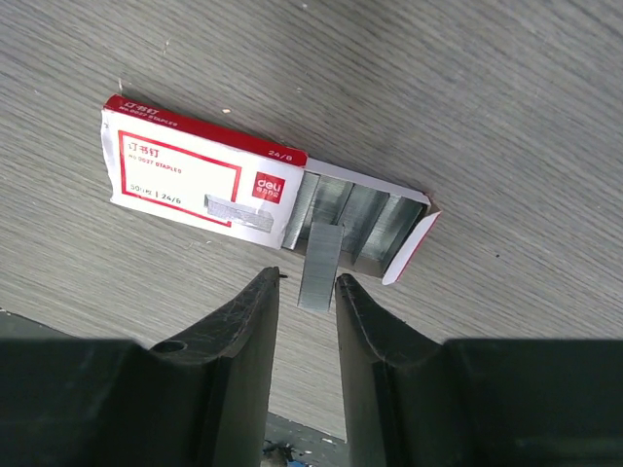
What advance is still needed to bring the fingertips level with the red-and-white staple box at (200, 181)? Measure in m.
Approx. 0.017 meters
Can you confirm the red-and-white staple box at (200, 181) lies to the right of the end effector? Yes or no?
No
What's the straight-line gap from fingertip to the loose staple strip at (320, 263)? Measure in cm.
Approx. 1.1 centimeters
